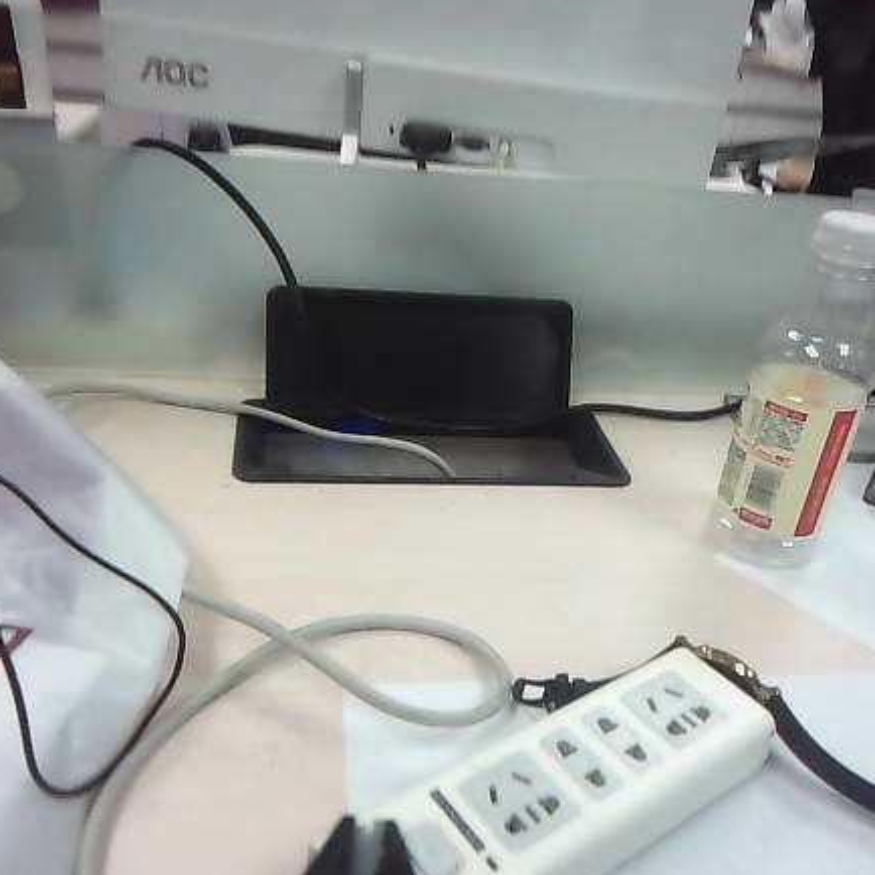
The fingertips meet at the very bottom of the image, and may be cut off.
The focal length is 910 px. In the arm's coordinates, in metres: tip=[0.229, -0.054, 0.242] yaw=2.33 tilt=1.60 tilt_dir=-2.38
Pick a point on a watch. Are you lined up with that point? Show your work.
Watch: pixel (841, 775)
Spot straight below the gripper: below the picture
Error right in the picture ≈ 0.184 m
Error up in the picture ≈ 0.224 m
Picture right, in the arm's axes = (cos(yaw), sin(yaw)) = (cos(2.33), sin(2.33)) = (-0.688, 0.725)
Picture up, in the arm's axes = (-sin(yaw), cos(yaw)) = (-0.725, -0.688)
Move = error right × picture right + error up × picture up = 0.184 × (-0.688, 0.725) + 0.224 × (-0.725, -0.688) = (-0.289, -0.021) m
New position = tip + move = (0.229, -0.054) + (-0.289, -0.021) = (-0.060, -0.075) m
Distance to move = √((-0.289)² + (-0.021)²) = 0.290 m
Lined up (within 0.02 m)? 0.290 ≥ 0.02, so no
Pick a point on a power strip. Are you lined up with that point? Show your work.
Power strip: pixel (571, 795)
Spot straight below the gripper: below the picture
Error right in the picture ≈ 0.062 m
Error up in the picture ≈ 0.183 m
Picture right, in the arm's axes = (cos(yaw), sin(yaw)) = (cos(2.33), sin(2.33)) = (-0.688, 0.725)
Picture up, in the arm's axes = (-sin(yaw), cos(yaw)) = (-0.725, -0.688)
Move = error right × picture right + error up × picture up = 0.062 × (-0.688, 0.725) + 0.183 × (-0.725, -0.688) = (-0.175, -0.081) m
New position = tip + move = (0.229, -0.054) + (-0.175, -0.081) = (0.054, -0.135) m
Distance to move = √((-0.175)² + (-0.081)²) = 0.193 m
Lined up (within 0.02 m)? 0.193 ≥ 0.02, so no
